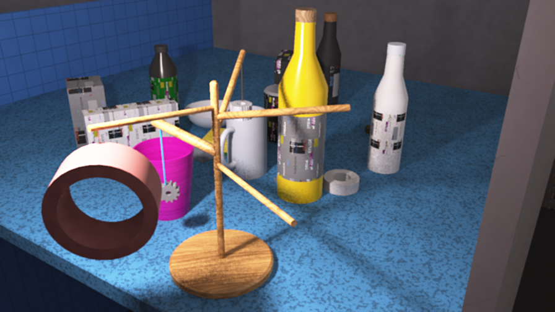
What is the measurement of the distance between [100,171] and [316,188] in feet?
1.408

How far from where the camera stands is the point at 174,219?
0.748m

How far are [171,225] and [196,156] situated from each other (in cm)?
22.7

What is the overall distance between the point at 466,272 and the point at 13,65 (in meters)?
1.130

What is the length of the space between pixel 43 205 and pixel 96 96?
1.797 ft

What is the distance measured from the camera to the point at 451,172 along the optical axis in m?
0.908

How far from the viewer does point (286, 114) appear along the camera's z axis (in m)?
0.569

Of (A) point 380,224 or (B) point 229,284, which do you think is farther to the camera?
(A) point 380,224

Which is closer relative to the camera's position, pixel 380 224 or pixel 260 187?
pixel 380 224

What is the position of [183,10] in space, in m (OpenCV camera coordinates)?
(-0.318, -0.492, 1.662)

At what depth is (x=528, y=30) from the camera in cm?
25.9

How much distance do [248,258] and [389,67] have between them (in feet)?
1.353

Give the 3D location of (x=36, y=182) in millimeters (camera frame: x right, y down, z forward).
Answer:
(-419, 46, 853)

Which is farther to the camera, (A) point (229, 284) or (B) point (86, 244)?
(A) point (229, 284)

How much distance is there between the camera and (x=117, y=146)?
1.529ft

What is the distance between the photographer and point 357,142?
1.031m

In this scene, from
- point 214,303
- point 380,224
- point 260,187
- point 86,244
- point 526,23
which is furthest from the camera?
point 260,187

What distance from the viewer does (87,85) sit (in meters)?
0.935

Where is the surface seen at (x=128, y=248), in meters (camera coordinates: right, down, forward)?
(-0.141, 0.088, 0.466)

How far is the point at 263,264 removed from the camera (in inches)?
24.86

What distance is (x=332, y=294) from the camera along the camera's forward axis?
602 mm

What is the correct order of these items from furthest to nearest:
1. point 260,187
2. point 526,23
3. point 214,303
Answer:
1. point 260,187
2. point 214,303
3. point 526,23

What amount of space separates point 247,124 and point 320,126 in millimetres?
138
